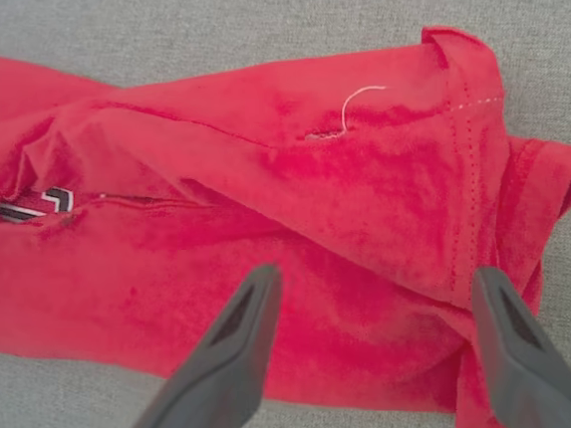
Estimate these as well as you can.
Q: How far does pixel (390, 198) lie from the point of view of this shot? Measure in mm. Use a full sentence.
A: The estimated depth of pixel (390, 198) from the camera is 152 mm.
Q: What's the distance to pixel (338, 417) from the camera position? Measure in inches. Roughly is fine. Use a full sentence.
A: Pixel (338, 417) is at a depth of 8 in.
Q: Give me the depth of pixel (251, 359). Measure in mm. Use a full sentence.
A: Relative to the camera, pixel (251, 359) sits at a depth of 86 mm.
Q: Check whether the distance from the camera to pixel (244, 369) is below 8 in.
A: Yes
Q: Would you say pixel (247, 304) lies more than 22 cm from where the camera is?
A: No
